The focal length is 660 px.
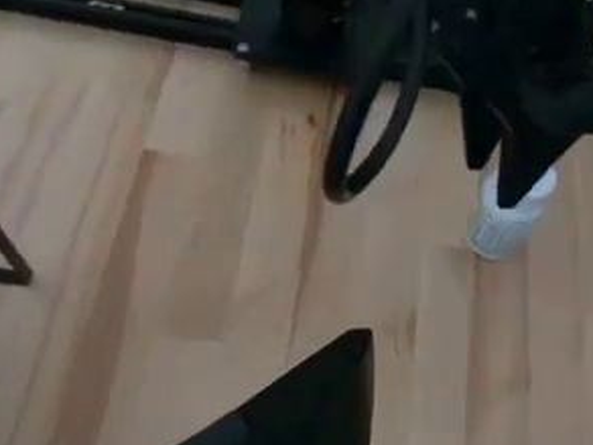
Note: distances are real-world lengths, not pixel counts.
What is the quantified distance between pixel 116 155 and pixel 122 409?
206 millimetres

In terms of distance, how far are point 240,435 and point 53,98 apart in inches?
22.28

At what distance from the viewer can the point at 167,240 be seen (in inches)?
20.85

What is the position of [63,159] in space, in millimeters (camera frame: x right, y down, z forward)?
(-175, -48, 562)

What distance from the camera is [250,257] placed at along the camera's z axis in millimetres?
525

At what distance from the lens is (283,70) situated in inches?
24.32

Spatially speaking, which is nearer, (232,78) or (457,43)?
(457,43)

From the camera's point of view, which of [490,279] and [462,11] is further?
[490,279]

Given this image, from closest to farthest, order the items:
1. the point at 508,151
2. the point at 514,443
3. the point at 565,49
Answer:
the point at 565,49
the point at 508,151
the point at 514,443

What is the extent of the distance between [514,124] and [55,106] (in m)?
0.41

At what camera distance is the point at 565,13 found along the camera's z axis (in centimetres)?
30.2

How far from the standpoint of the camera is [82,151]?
0.57 meters

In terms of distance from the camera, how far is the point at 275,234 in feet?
1.76

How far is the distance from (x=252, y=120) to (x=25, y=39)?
0.664 feet

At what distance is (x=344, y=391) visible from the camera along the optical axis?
83mm

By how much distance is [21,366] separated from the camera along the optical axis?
1.576 feet

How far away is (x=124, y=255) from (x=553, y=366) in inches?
13.26

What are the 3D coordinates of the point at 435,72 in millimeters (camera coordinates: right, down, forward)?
(129, -140, 604)

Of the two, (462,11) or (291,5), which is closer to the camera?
(462,11)

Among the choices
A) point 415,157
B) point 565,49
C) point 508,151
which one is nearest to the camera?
point 565,49

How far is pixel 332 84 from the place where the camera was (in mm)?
614

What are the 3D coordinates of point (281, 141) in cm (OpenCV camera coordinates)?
(-1.0, -6.9, 58.1)

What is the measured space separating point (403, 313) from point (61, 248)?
255 mm
